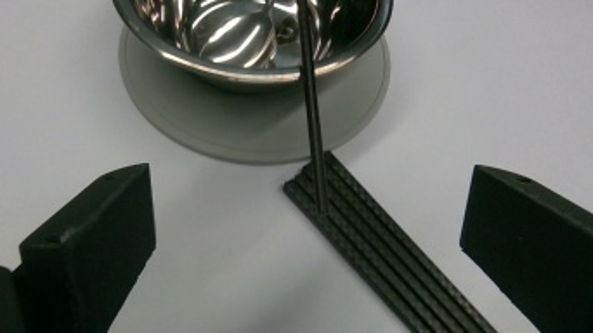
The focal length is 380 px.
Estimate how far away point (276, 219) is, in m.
0.179
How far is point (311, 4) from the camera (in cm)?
22.3
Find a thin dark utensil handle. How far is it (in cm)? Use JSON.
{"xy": [304, 23], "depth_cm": 16.0}
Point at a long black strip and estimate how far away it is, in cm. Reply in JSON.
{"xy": [358, 228], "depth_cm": 17.7}
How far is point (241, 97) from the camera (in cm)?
20.4
